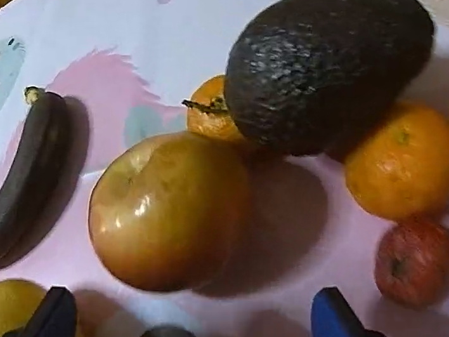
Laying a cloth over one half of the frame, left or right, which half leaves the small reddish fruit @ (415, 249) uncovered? left
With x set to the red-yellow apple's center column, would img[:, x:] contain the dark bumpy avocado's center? yes
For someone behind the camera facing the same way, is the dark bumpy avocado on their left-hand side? no
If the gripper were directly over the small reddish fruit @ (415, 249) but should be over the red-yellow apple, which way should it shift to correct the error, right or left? left
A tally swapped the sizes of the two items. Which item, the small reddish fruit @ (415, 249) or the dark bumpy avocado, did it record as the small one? the dark bumpy avocado
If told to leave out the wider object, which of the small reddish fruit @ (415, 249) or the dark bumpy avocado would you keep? the small reddish fruit
